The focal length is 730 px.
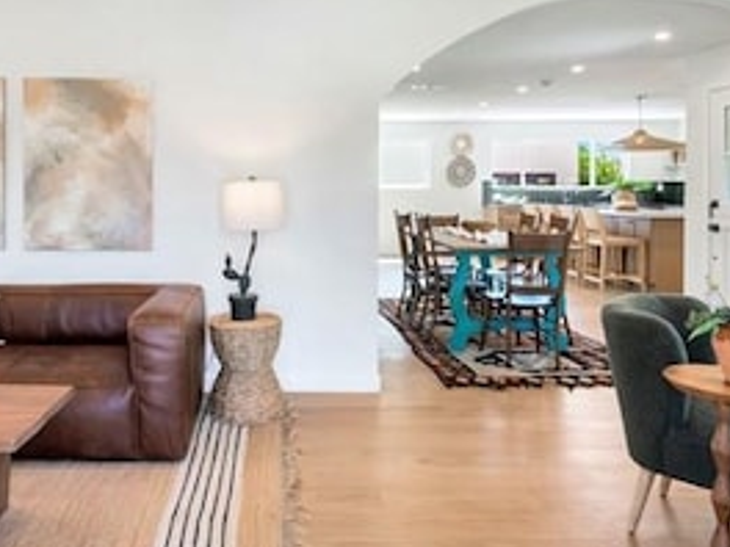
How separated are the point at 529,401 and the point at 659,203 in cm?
714

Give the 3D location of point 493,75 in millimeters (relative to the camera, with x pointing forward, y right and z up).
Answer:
(7897, 1308, 2144)

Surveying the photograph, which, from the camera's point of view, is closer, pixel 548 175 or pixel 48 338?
pixel 48 338

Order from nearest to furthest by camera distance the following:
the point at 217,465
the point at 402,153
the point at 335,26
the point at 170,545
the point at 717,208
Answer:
the point at 170,545
the point at 217,465
the point at 335,26
the point at 717,208
the point at 402,153

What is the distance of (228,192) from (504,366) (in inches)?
93.9

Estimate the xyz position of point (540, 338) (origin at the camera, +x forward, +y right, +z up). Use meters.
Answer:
(5.53, 1.18, -0.42)

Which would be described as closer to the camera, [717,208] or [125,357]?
[125,357]

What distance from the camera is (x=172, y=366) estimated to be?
3136 millimetres

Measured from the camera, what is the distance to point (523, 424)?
160 inches

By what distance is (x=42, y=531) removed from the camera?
256 centimetres

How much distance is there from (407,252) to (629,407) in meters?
3.96

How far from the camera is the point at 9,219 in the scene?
4.02 meters

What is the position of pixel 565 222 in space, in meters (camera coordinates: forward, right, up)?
(7.71, 1.92, 0.57)

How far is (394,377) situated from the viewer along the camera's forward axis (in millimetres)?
4882

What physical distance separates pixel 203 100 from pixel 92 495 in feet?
7.48

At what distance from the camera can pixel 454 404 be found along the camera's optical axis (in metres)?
4.36

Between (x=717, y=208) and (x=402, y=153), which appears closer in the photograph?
(x=717, y=208)

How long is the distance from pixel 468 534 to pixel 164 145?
2620mm

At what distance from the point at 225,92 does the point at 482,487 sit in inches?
98.2

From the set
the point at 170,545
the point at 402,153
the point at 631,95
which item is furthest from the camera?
the point at 402,153

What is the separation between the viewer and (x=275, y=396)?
3831 mm

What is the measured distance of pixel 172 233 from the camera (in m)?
4.21

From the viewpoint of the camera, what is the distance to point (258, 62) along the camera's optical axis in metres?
4.17
